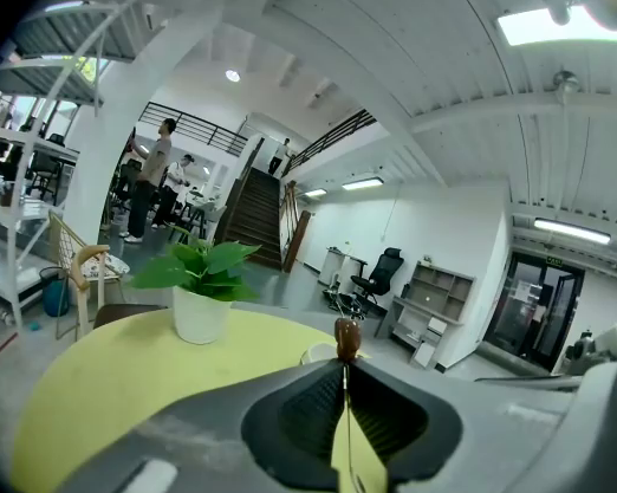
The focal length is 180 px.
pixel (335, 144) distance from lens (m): 3.24
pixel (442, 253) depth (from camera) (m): 1.98
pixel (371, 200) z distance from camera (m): 3.41
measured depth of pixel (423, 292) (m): 2.02
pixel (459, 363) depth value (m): 1.77
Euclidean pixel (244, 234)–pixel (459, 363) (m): 4.42
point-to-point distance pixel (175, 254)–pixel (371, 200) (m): 3.61
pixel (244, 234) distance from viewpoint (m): 3.52
